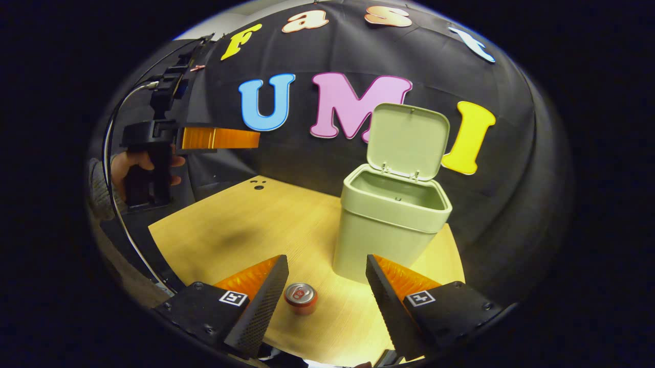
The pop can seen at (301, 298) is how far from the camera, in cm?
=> around 20.7cm
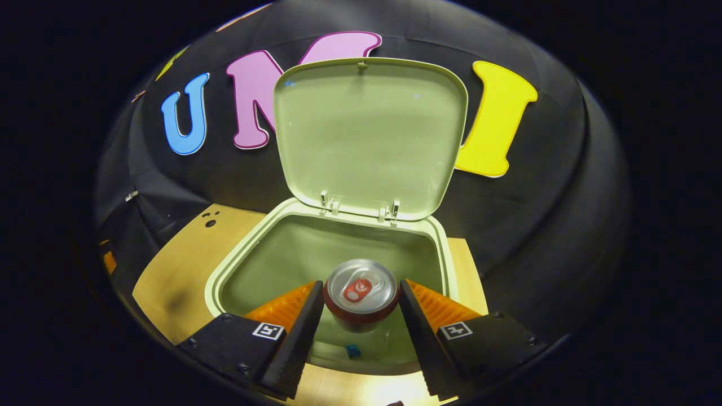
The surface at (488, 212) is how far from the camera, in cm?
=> around 41.6cm
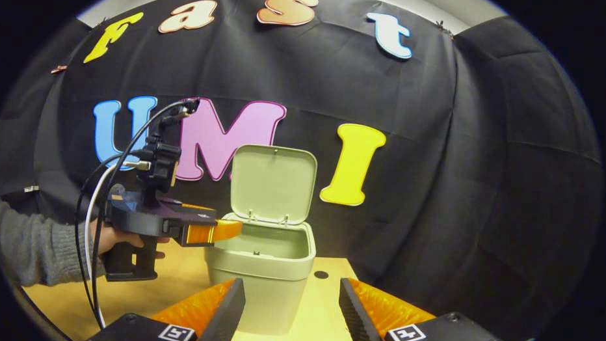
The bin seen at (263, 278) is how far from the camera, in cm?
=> around 29.1cm
